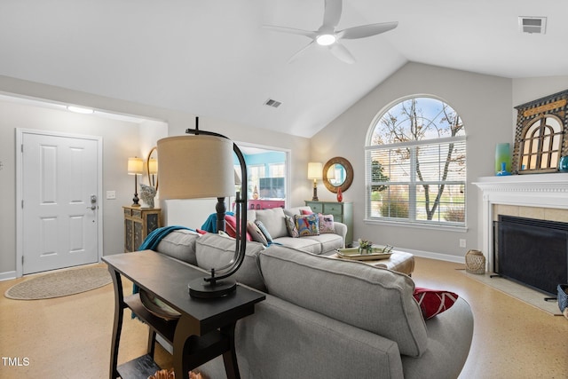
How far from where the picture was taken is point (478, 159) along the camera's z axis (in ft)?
14.0

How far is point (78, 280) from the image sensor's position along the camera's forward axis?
142 inches

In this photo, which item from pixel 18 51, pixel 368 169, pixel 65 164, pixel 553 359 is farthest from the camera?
pixel 368 169

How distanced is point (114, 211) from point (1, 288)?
163 cm

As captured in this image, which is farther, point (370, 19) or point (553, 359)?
point (370, 19)

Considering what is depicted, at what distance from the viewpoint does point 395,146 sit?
17.0 ft

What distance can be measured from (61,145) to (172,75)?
2074 mm

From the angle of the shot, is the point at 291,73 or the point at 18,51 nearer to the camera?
the point at 18,51

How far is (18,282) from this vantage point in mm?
3506

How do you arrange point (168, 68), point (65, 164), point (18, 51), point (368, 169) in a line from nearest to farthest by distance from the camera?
point (18, 51) → point (168, 68) → point (65, 164) → point (368, 169)

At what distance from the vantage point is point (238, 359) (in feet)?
4.44

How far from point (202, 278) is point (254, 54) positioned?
10.5 feet

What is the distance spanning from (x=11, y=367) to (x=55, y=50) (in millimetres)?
2734

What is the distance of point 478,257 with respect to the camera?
3.82 metres

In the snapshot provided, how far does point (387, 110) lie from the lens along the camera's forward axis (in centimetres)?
533

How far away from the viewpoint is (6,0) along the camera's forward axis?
2293mm

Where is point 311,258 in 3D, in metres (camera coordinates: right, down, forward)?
(0.12, 0.31, 1.28)

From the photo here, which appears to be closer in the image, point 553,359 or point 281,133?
point 553,359

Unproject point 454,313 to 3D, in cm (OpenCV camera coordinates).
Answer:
(78, 57, 131)

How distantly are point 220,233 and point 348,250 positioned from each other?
5.14 feet

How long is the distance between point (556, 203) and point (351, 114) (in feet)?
11.4

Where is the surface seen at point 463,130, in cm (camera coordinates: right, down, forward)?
(279, -92, 445)

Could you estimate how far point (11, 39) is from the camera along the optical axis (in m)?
2.60
